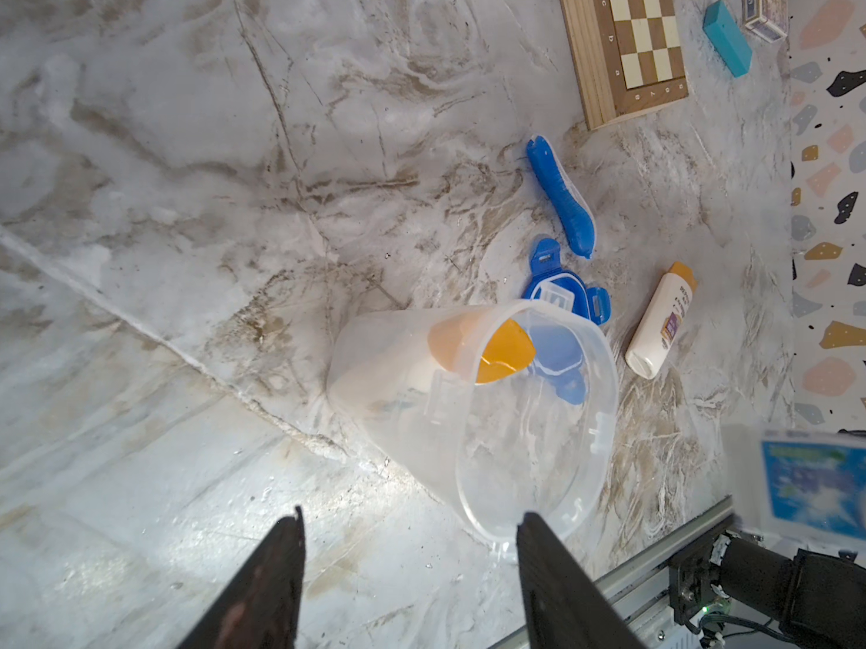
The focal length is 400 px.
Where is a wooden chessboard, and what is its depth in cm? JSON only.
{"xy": [626, 29], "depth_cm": 33.7}
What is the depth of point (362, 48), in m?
0.250
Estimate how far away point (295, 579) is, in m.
0.086
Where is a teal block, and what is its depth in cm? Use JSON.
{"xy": [728, 37], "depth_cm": 46.4}
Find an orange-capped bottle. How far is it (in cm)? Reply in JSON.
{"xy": [662, 323], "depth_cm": 38.4}
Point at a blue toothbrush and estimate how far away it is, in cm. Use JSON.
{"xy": [560, 197], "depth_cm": 32.5}
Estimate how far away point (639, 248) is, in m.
0.403
